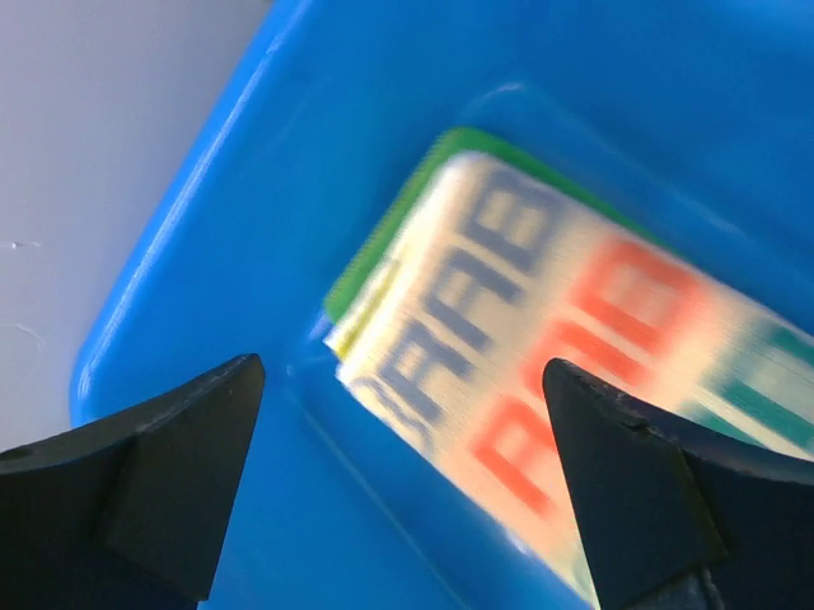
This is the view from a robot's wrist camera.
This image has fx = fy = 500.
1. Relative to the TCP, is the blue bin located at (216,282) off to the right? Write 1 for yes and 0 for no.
0
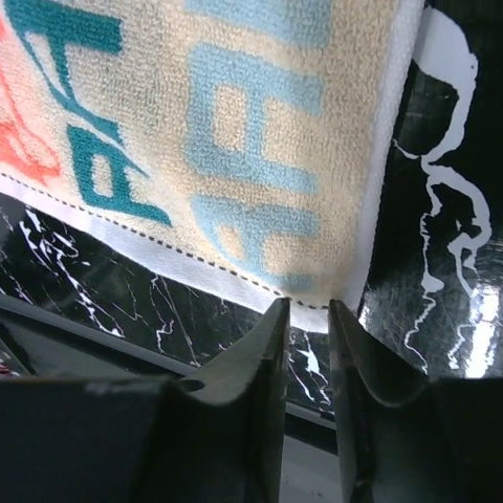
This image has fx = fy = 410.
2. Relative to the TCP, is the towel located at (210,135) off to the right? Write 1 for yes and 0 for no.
0
